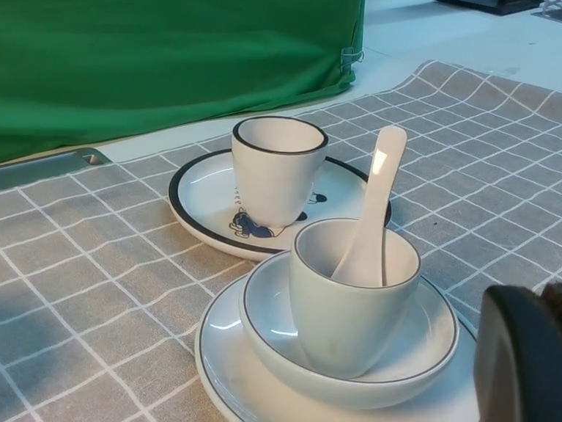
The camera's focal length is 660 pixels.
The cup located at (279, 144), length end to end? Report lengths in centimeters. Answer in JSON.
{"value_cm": 9.2}
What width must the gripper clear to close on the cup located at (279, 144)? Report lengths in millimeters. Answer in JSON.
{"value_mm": 64}
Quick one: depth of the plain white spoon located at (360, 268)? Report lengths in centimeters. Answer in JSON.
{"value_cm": 38.8}
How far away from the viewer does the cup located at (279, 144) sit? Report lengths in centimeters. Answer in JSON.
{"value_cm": 54.1}
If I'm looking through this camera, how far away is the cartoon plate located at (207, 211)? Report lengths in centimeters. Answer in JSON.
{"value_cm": 55.6}
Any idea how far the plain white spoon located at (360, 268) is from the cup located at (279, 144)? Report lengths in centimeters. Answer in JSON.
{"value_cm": 17.8}
